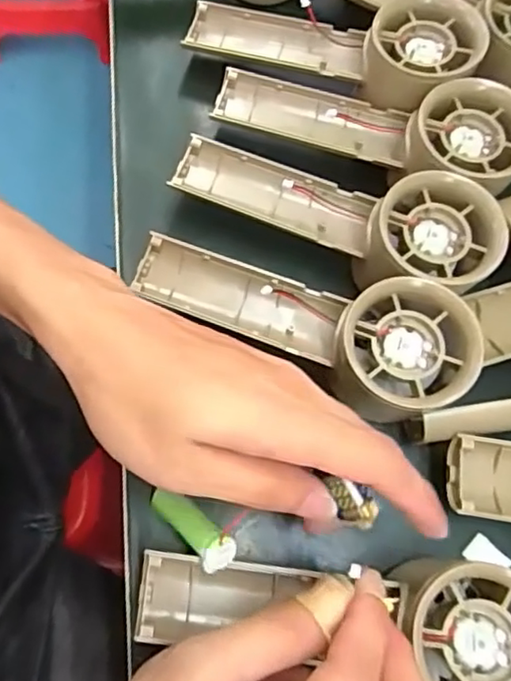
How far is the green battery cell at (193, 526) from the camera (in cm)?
26.7
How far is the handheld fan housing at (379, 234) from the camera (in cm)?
30.9
